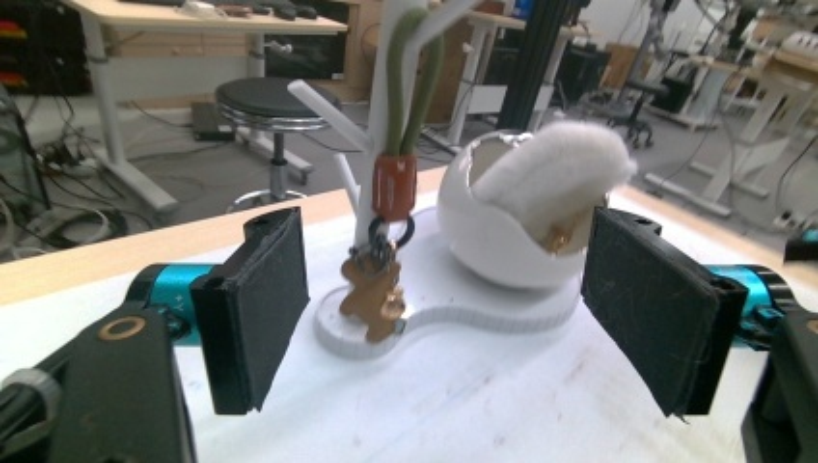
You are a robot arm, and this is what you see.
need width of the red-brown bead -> 0.9 inches
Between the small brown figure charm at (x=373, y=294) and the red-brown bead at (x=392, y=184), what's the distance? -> 2.9 inches
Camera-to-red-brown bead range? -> 8.3 inches
